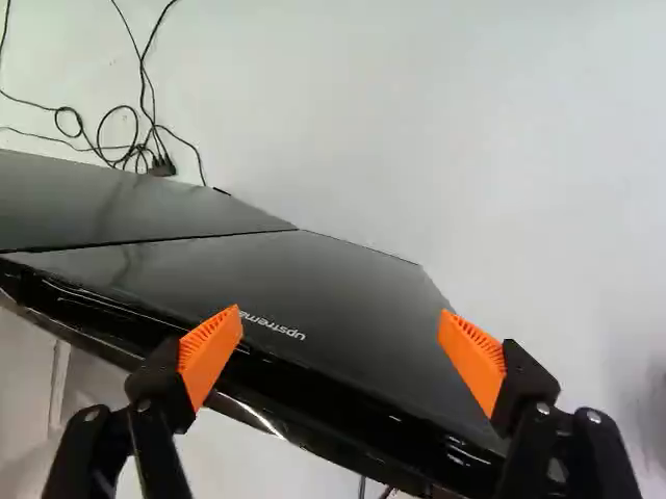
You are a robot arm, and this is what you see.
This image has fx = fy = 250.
The depth at pixel (538, 408) is 104 mm.
Seen from the camera, pixel (103, 191) lies at a depth of 431 mm.
Along the optical axis, pixel (101, 133) is offset behind pixel (391, 132) by 217 mm.
The camera's distance to pixel (174, 142) comes out to 1019 mm.
Of pixel (153, 329) and pixel (132, 159), the one nearer the lens is pixel (153, 329).
Measured point to point, pixel (174, 142) and pixel (101, 133) are 389 mm apart.
